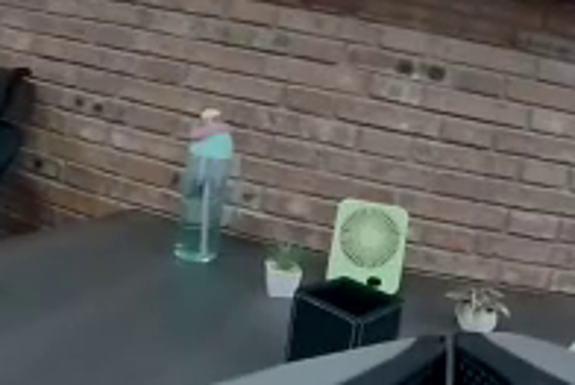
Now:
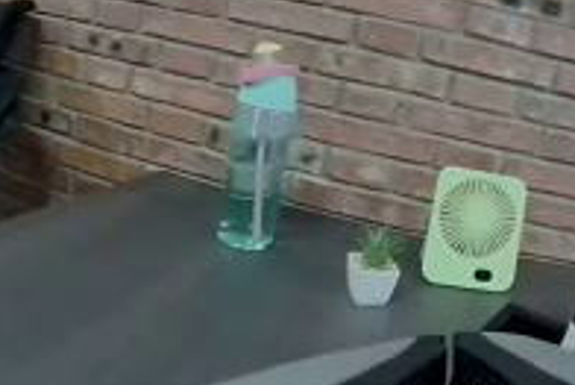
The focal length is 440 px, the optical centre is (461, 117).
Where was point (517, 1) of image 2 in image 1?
[410, 69]
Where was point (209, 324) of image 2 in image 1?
[163, 302]
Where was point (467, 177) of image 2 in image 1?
[362, 207]
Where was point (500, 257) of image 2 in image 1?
[387, 268]
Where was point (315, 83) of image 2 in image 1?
[253, 137]
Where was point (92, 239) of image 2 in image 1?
[82, 251]
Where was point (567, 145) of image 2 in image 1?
[453, 182]
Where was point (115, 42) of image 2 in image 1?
[97, 104]
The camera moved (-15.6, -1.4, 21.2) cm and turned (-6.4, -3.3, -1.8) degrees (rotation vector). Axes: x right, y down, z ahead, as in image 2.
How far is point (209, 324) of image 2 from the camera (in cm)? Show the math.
Same point in image 1: (163, 302)
Lens distortion: too large to triangulate
Depth by eye ≈ 38.0 cm
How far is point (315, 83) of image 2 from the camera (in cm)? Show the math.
Same point in image 1: (253, 137)
Lens distortion: too large to triangulate
Depth by eye ≈ 77.3 cm
